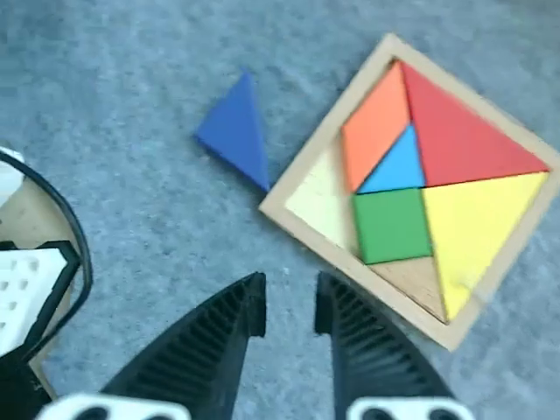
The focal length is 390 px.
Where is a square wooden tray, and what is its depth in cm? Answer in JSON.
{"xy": [331, 127], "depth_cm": 20.5}
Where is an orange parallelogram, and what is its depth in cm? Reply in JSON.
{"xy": [377, 123], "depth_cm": 20.2}
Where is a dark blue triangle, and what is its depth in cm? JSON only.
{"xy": [235, 136], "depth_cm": 19.9}
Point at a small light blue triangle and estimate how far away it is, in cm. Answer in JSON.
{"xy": [395, 167], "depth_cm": 20.1}
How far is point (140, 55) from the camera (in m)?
0.208
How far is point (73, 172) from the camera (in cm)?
20.1
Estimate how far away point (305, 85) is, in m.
0.212
